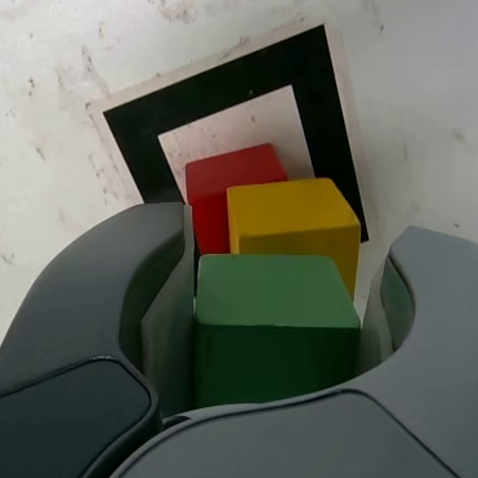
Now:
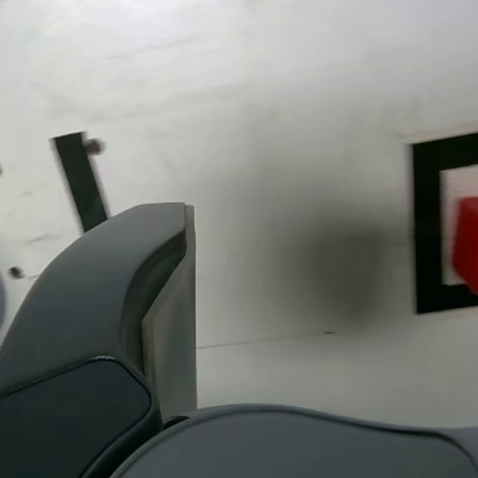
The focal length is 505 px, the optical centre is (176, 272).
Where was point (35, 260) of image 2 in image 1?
out of view
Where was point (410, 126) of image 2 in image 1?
[96, 91]
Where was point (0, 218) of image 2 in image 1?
out of view
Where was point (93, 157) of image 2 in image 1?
out of view
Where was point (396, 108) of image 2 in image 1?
[71, 73]
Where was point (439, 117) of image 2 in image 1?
[126, 74]
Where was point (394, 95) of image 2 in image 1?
[63, 57]
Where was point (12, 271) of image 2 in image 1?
out of view
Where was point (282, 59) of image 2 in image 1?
out of view
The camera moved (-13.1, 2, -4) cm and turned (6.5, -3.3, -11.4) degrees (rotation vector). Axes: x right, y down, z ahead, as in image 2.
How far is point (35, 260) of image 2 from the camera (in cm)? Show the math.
Same point in image 1: out of view, so can't triangulate
Estimated depth ≈ 32.8 cm
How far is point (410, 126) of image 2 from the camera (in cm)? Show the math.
Same point in image 1: (96, 91)
Lens distortion: small
Without the rotation = (96, 91) rotated by (-6.5, 3.3, 11.4) degrees = (158, 145)
Disparity in x = 158 − 410 = -252 px
Pixels from centre = 158 − 176 = -18 px
Depth = (focal length × move right − pixels from centre × move ahead) ÷ disparity = (505 × (-13.1) − (-18) × (-4)) ÷ (-252) = (-6615.5 − 72) ÷ (-252) = -6687.5 ÷ (-252) = 26.5 cm
